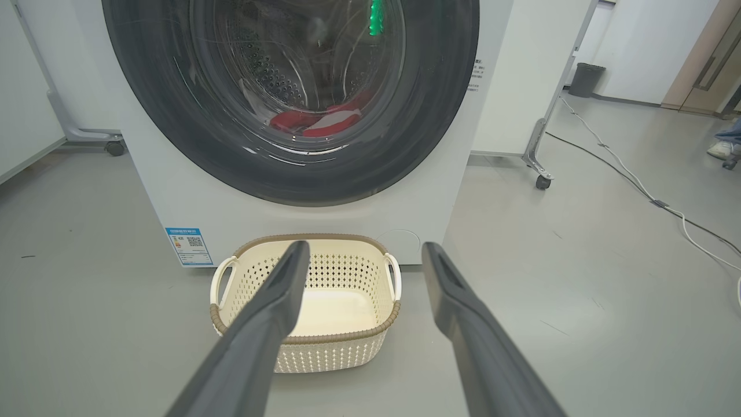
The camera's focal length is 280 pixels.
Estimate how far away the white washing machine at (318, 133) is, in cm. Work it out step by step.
Physical size ≈ 56.7 cm
Opposite edges: (123, 133), (474, 133)
Size in the image = 474 - 123 = 351 px
Depth = focal length × physical size / size in the image = 280 × 56.7 / 351 = 45.2 cm
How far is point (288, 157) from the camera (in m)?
0.458
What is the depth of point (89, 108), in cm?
95.2
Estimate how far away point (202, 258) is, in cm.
59.7
